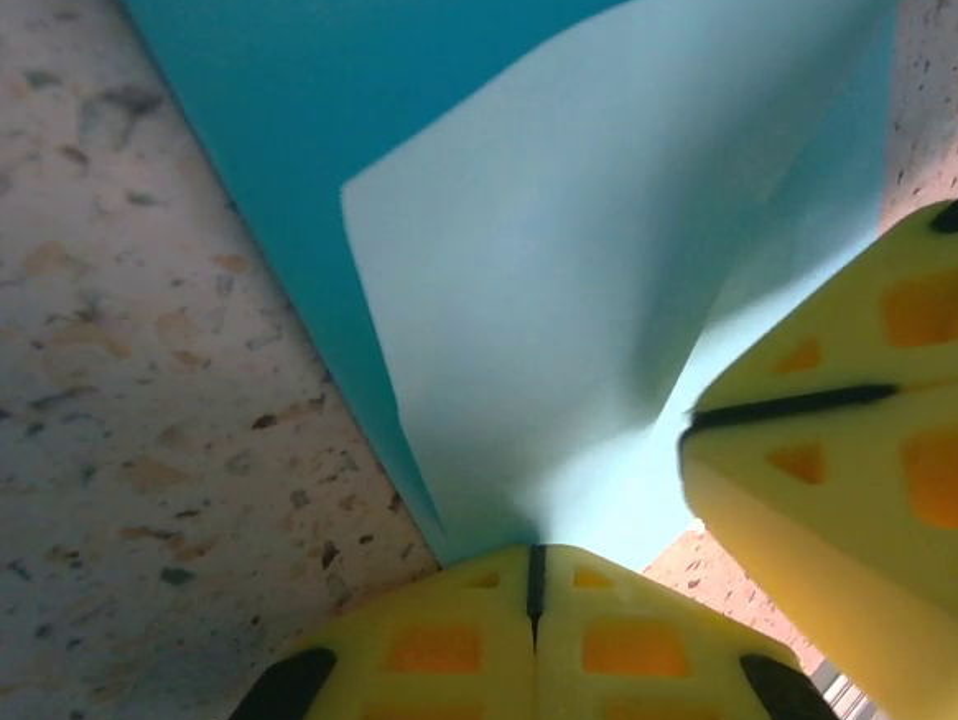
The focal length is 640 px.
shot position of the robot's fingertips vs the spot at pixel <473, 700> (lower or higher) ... higher
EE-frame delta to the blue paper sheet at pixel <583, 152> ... 0 centimeters right, 6 centimeters up, 1 centimeter forward
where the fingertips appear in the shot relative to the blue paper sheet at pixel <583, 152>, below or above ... below
